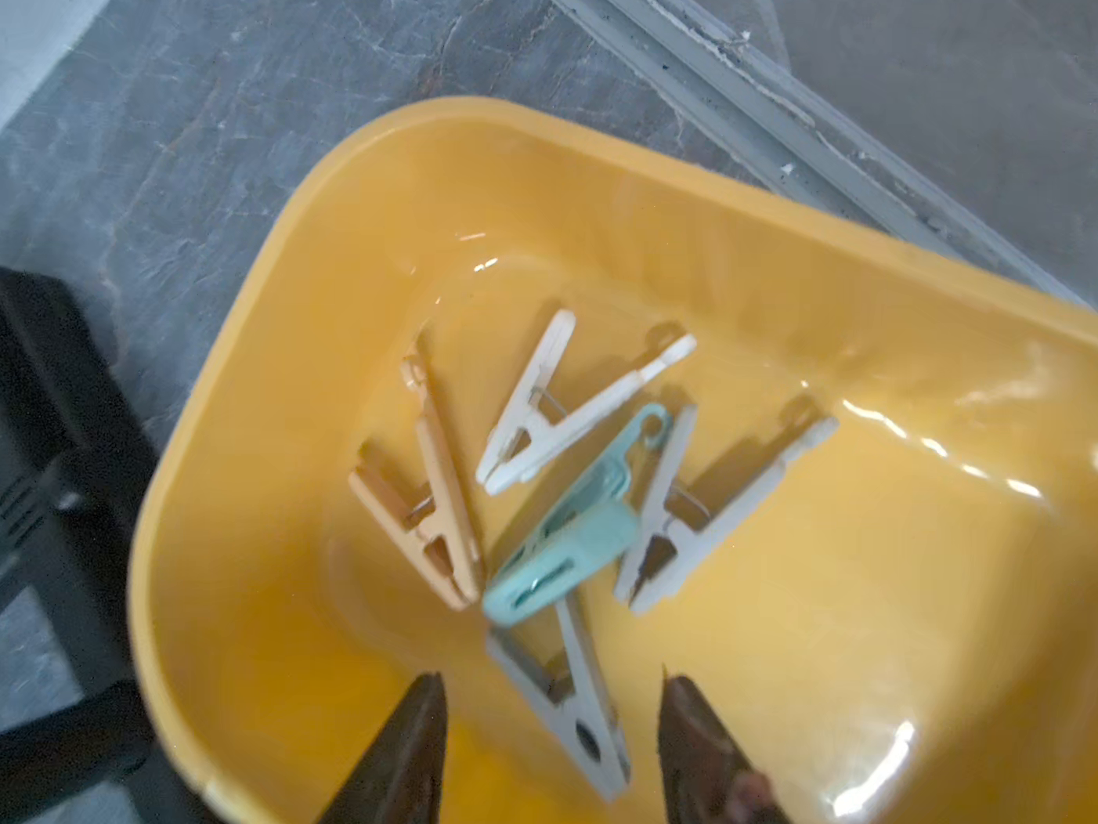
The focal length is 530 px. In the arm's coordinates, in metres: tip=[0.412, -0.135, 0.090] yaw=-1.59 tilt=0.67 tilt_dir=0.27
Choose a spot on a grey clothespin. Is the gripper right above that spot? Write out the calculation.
Grey clothespin: at (575, 710)
Going straight down, the gripper lands at: (612, 617)
Error right in the picture ≈ -0.011 m
Error up in the picture ≈ -0.023 m
Picture right, in the arm's axes = (cos(yaw), sin(yaw)) = (cos(-1.59), sin(-1.59)) = (-0.019, -1.000)
Picture up, in the arm's axes = (-sin(yaw), cos(yaw)) = (1.000, -0.019)
Move = error right × picture right + error up × picture up = -0.011 × (-0.019, -1.000) + (-0.023) × (1.000, -0.019) = (-0.023, 0.011) m
New position = tip + move = (0.412, -0.135) + (-0.023, 0.011) = (0.389, -0.124) m
Distance to move = √((-0.023)² + 0.011²) = 0.025 m
Lined up (within 0.02 m)? 0.025 ≥ 0.02, so no
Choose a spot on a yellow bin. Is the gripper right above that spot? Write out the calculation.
Yellow bin: at (892, 579)
Going straight down, the gripper lands at: (612, 617)
Error right in the picture ≈ 0.080 m
Error up in the picture ≈ 0.014 m
Picture right, in the arm's axes = (cos(yaw), sin(yaw)) = (cos(-1.59), sin(-1.59)) = (-0.019, -1.000)
Picture up, in the arm's axes = (-sin(yaw), cos(yaw)) = (1.000, -0.019)
Move = error right × picture right + error up × picture up = 0.080 × (-0.019, -1.000) + 0.014 × (1.000, -0.019) = (0.012, -0.080) m
New position = tip + move = (0.412, -0.135) + (0.012, -0.080) = (0.424, -0.215) m
Distance to move = √(0.012² + (-0.080)²) = 0.081 m
Lined up (within 0.02 m)? 0.081 ≥ 0.02, so no
